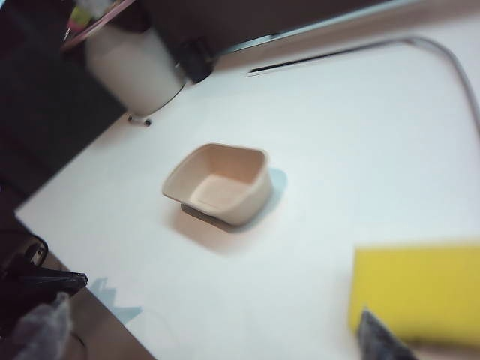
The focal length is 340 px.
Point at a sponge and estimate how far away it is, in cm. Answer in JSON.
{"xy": [420, 288], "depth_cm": 24.2}
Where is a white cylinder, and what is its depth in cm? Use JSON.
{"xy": [136, 67], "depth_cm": 90.0}
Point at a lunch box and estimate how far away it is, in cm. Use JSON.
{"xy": [255, 157], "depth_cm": 46.7}
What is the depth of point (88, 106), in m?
1.49
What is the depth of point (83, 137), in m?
1.50
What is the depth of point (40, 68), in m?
1.36
